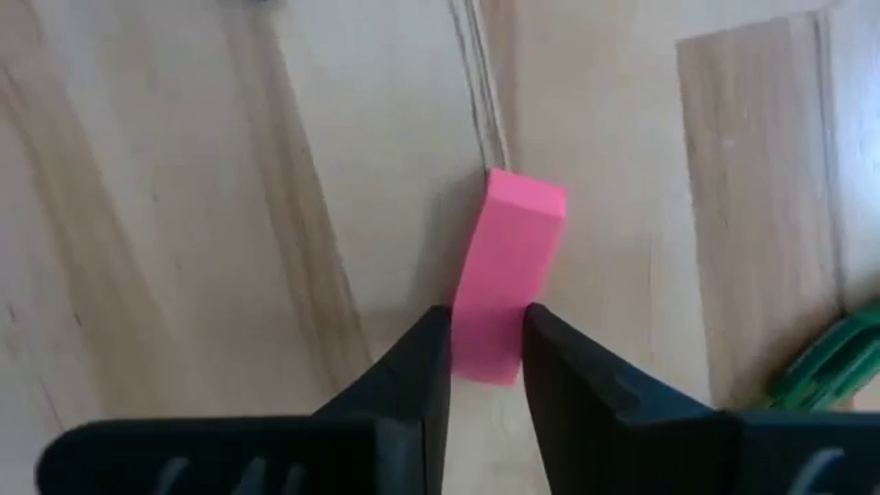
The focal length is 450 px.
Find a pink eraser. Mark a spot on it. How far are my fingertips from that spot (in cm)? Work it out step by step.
Where the fingertips would meet: pixel (492, 323), depth ≈ 10.9 cm
Pink eraser: pixel (517, 231), depth ≈ 9.8 cm
Forward = object depth − fingertip depth = 9.8 − 10.9 = -1.1 cm
Right of the fingertips ≈ 0.5 cm
Down from the fingertips ≈ -2.2 cm
Straight-line distance = √(forward² + right² + down²) = √((-1.1)² + 0.5² + (-2.2)²) = 2.5 cm
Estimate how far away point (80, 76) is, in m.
0.086
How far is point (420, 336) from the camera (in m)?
0.086
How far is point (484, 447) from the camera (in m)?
0.117
